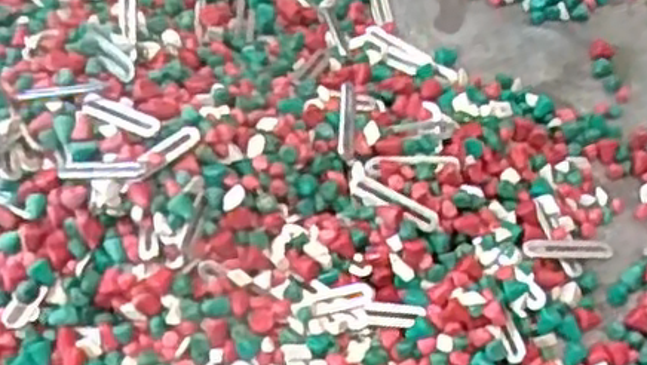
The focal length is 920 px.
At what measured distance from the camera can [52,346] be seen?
55.6 cm

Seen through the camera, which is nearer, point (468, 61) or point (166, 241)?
point (166, 241)

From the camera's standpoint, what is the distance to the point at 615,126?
24.63 inches

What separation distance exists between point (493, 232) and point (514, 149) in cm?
6.6

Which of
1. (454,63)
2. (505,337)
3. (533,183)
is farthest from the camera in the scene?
(454,63)

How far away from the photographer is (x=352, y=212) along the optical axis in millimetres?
565

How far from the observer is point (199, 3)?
657mm

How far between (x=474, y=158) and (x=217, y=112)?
16.5 cm

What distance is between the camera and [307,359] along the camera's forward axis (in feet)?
1.723

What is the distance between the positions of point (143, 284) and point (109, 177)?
0.065 m

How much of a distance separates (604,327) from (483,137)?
0.474 feet

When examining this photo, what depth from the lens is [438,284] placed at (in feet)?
1.818

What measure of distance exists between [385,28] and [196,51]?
148 mm

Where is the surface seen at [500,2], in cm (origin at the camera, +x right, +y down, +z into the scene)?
(13.5, -13.7, 69.1)

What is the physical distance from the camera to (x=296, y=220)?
0.564 m

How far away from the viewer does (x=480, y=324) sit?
1.767 feet

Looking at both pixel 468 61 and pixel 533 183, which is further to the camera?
pixel 468 61

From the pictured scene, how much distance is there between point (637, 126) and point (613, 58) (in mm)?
71

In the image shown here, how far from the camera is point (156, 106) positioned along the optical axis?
0.569m

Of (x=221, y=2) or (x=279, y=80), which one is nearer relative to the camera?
(x=279, y=80)

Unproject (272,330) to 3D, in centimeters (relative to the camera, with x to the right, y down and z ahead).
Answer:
(-2.9, 8.5, 53.3)

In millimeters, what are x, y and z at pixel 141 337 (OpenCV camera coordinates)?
(-106, 91, 545)

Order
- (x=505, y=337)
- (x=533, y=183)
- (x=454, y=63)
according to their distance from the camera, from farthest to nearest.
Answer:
1. (x=454, y=63)
2. (x=533, y=183)
3. (x=505, y=337)
